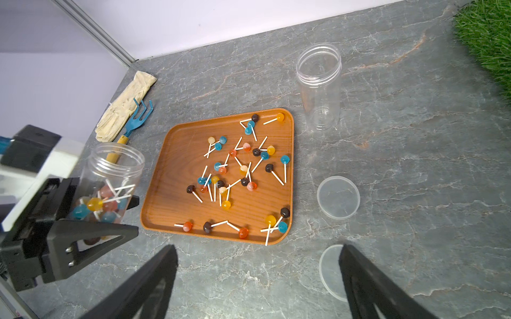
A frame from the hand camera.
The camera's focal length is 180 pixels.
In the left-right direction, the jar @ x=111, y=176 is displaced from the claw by 16.0 cm to the left.
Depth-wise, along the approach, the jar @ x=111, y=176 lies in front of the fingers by 10.0 cm.
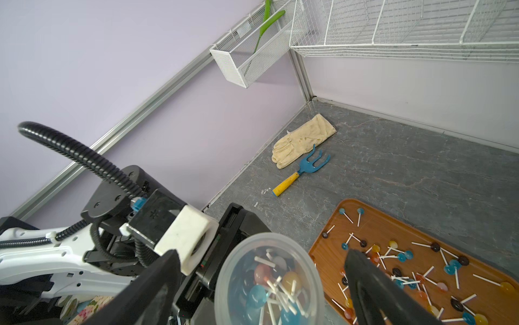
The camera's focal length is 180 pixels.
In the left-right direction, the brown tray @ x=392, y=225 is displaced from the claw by 29.4 cm to the right.
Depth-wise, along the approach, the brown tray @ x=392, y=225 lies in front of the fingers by 24.3 cm.
